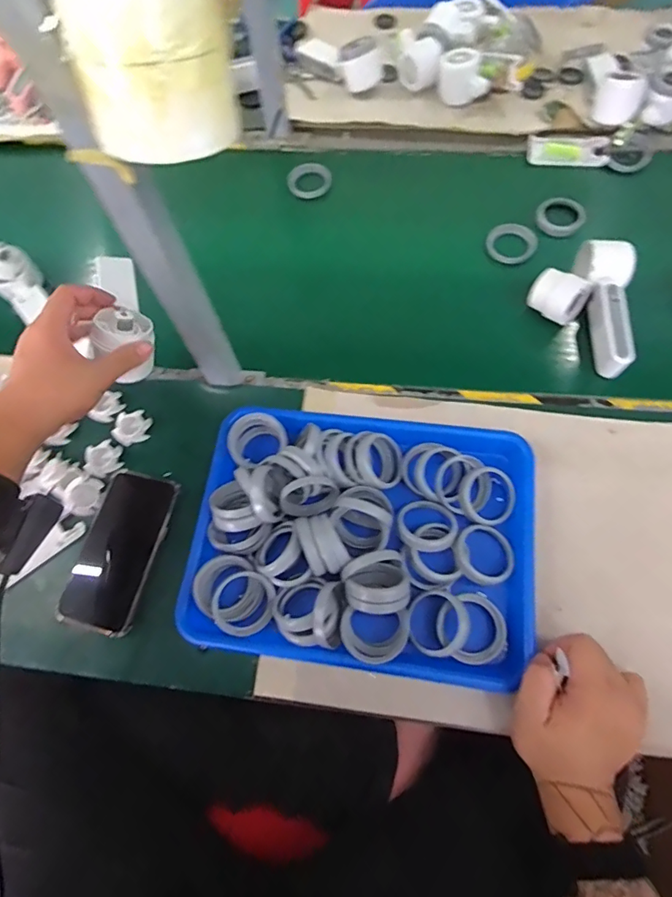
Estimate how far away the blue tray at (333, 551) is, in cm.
47.8
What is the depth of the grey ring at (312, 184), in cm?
70.7
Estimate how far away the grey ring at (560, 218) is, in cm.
65.9
